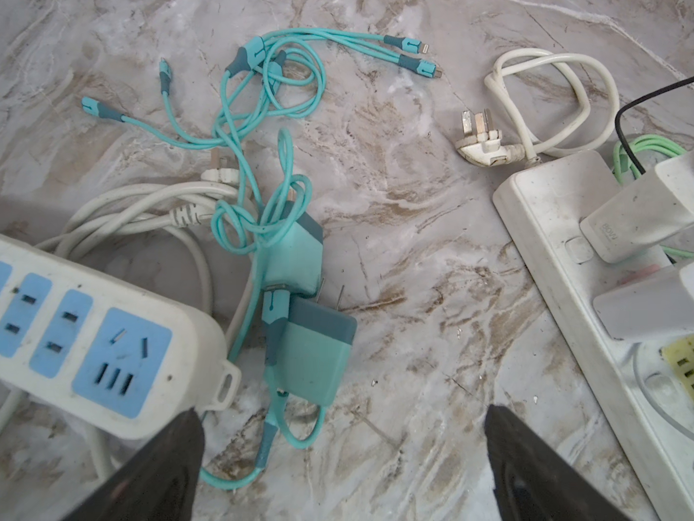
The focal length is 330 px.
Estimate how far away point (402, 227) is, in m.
0.235
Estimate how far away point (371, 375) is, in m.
0.200
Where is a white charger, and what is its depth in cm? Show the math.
Location: (665, 200)
Opposite edges: (653, 167), (683, 228)
Apparent span = √((683 - 653)² + (228 - 167)²) = 68 px
True span ≈ 3.3 cm
Distance = focal length · true span / apparent span = 330 · 3.3 / 68 = 16.0 cm
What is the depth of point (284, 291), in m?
0.177
